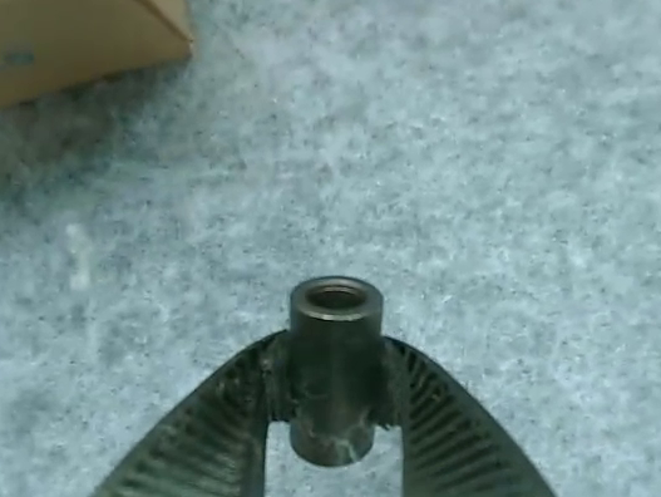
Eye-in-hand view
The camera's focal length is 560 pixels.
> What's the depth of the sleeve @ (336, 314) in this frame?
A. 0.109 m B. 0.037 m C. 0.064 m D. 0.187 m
A.
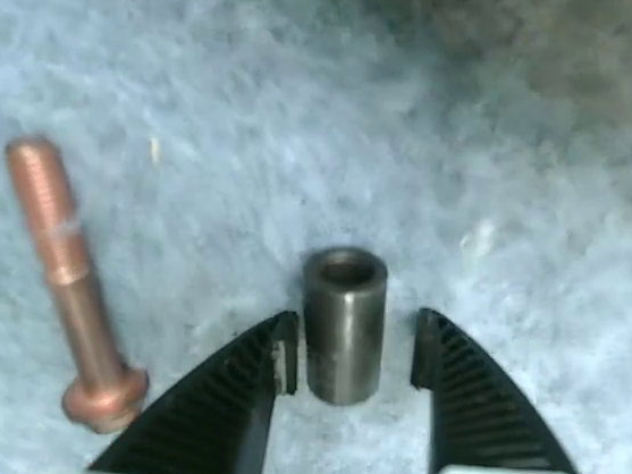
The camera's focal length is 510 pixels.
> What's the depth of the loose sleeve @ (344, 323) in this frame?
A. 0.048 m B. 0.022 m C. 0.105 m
C.
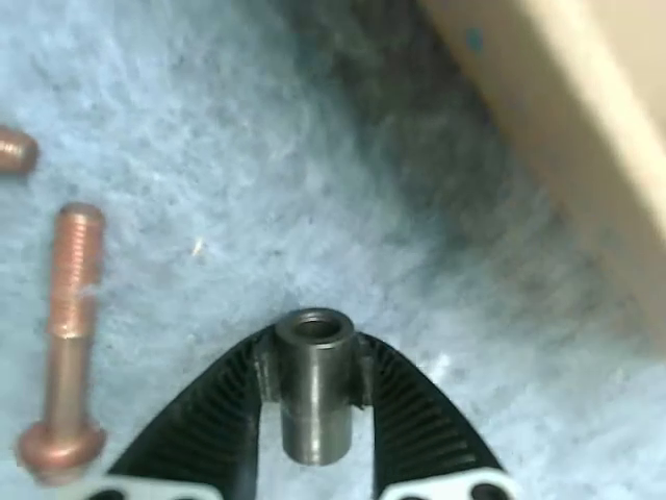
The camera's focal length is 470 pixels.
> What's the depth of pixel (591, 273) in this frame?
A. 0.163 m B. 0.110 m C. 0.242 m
B.
